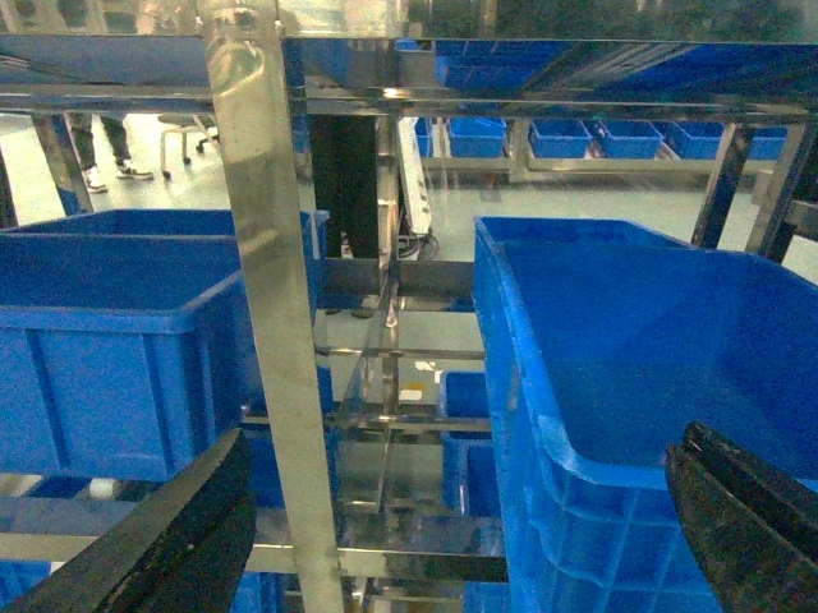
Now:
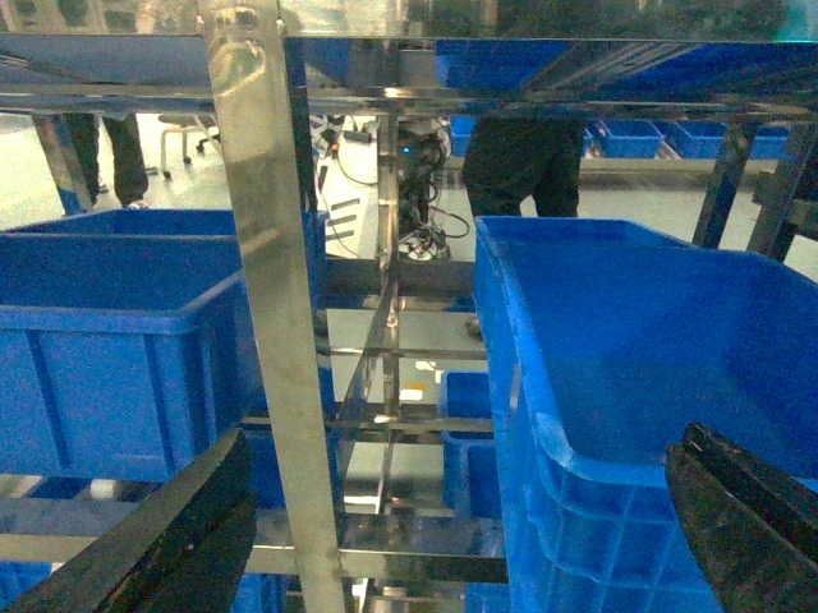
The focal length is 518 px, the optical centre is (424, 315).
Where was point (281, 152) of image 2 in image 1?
[280, 153]
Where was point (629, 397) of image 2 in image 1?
[627, 397]
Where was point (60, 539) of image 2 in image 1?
[60, 538]
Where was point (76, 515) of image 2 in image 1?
[75, 514]
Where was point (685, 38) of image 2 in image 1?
[682, 39]
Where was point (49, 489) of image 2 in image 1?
[48, 489]
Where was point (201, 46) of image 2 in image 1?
[200, 47]
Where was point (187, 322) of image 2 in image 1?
[186, 322]
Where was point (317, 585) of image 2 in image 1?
[316, 584]
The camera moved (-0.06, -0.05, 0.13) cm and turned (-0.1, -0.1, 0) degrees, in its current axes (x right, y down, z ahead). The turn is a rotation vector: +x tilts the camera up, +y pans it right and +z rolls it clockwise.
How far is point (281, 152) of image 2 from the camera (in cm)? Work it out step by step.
In image 1: (280, 153)
Lens distortion: small
Corrected for the turn = (280, 153) rotated by (0.1, 0.1, 0) degrees = (281, 152)
Shift in x = 281 - 281 = 0 px, too small to triangulate
Estimated depth: about 25.7 cm
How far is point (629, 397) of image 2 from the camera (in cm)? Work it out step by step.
In image 1: (627, 397)
Lens distortion: small
Corrected for the turn = (627, 397) rotated by (0.1, 0.1, 0) degrees = (628, 396)
Shift in x = 628 - 629 = -1 px, too small to triangulate
Estimated depth: about 61.9 cm
